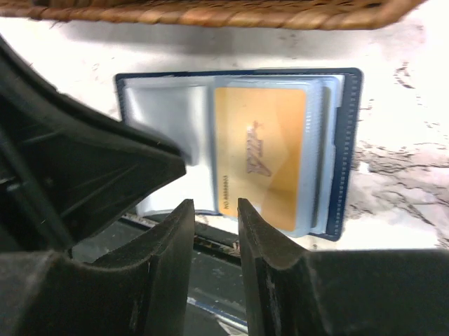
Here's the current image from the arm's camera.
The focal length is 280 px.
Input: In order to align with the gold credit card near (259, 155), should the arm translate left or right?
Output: right
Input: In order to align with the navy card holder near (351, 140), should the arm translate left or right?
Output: right
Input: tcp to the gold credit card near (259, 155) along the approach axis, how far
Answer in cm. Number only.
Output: 3.1
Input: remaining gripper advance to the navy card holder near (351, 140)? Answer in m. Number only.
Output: 0.027
